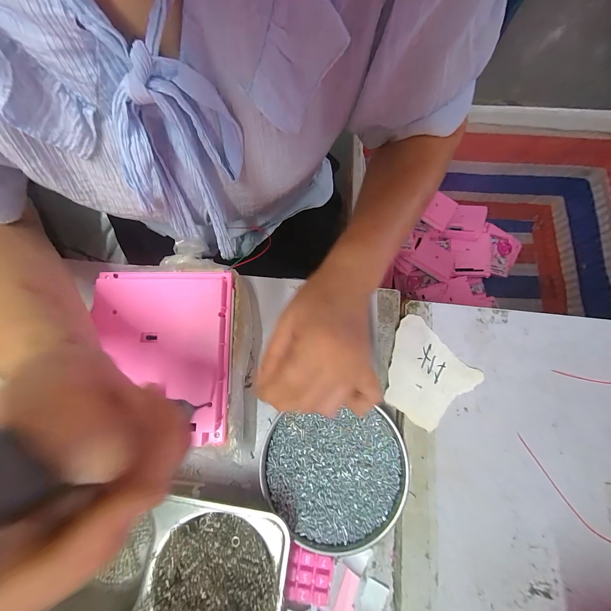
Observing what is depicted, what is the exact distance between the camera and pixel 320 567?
0.810 feet

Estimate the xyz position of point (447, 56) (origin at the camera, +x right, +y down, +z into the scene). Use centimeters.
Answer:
(10.1, -17.8, 19.2)

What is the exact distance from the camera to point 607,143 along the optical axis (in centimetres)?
75.1

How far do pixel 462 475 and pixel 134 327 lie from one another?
1.122 ft

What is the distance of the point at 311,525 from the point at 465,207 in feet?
3.504

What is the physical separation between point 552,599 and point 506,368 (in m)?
0.200

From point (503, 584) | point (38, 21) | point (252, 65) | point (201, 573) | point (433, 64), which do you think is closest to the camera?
point (38, 21)

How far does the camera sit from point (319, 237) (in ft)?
2.372

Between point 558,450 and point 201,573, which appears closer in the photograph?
point 201,573

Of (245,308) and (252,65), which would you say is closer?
(252,65)

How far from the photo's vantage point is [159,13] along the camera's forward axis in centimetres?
14.1

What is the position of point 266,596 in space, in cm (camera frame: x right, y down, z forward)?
(-3.1, 23.2, 21.4)

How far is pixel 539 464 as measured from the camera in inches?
10.33

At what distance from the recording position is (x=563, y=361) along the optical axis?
11.18 inches

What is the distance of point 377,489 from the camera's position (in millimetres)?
256

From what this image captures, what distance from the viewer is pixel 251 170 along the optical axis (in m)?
0.237

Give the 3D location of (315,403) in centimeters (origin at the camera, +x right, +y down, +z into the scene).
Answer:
(0.8, 7.4, 20.2)

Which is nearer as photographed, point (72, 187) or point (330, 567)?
point (72, 187)

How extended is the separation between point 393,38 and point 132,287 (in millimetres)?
290

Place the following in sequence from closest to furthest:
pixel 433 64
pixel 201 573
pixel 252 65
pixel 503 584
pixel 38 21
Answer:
pixel 38 21 < pixel 252 65 < pixel 433 64 < pixel 201 573 < pixel 503 584

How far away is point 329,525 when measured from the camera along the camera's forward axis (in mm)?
245

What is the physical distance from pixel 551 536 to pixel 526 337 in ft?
0.607

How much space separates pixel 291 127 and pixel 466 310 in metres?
0.255
